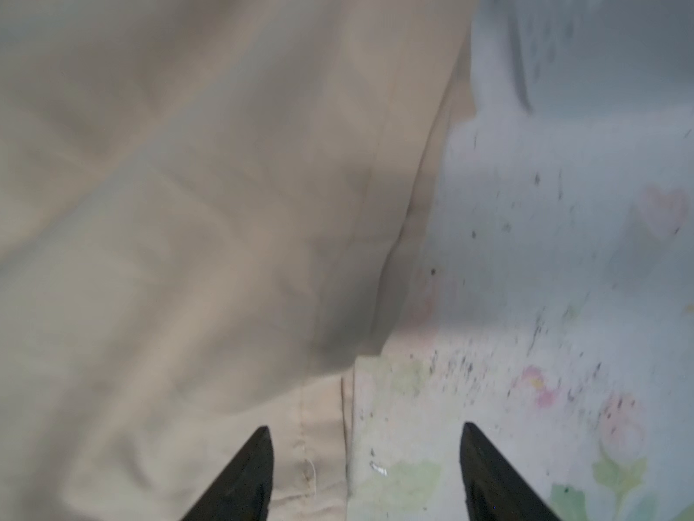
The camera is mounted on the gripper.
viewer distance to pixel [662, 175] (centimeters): 18
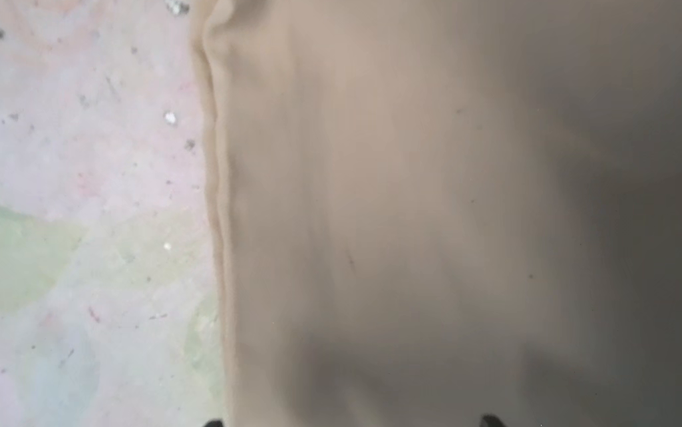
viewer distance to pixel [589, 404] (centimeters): 13
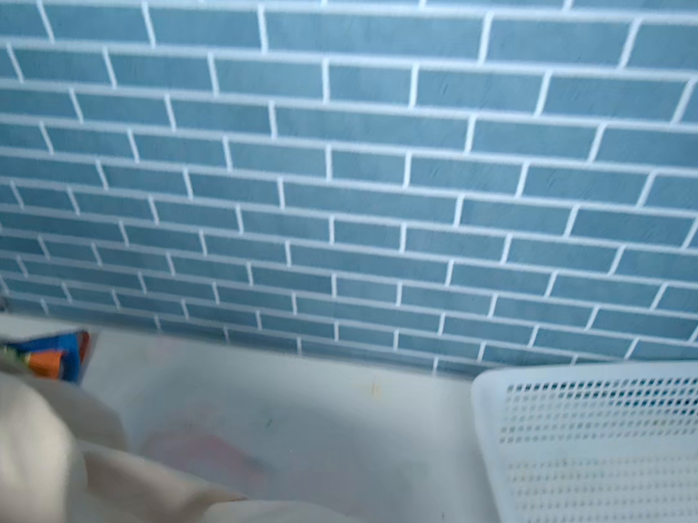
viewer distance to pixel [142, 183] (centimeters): 60
